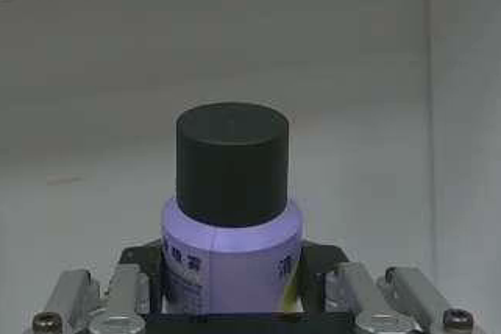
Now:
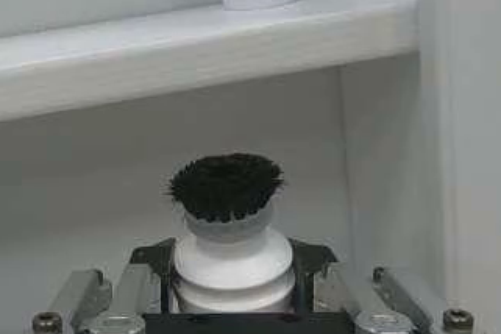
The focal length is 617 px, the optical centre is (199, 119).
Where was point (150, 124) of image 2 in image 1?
[255, 37]
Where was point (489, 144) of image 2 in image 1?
out of view
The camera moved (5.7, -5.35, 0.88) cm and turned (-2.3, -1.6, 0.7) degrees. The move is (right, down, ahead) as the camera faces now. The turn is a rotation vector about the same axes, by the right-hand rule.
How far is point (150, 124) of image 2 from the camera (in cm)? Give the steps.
Same point in image 1: (255, 37)
Lens distortion: small
With the camera's turn undone = (255, 37) rotated by (2.3, 1.6, -0.7) degrees = (272, 11)
Parallax in x = 272 - 150 = 122 px
Pixels from centre = 272 - 199 = 73 px
Depth = (focal length · move right - pixels from centre · move ahead) / parallax = (617 · 5.7 - 73 · 0.88) / 122 = (3516.9 - 64.24) / 122 = 3452.66 / 122 = 28.3 cm
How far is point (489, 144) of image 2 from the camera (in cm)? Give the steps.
Same point in image 1: out of view, so can't triangulate
Depth by eye ≈ 20.4 cm
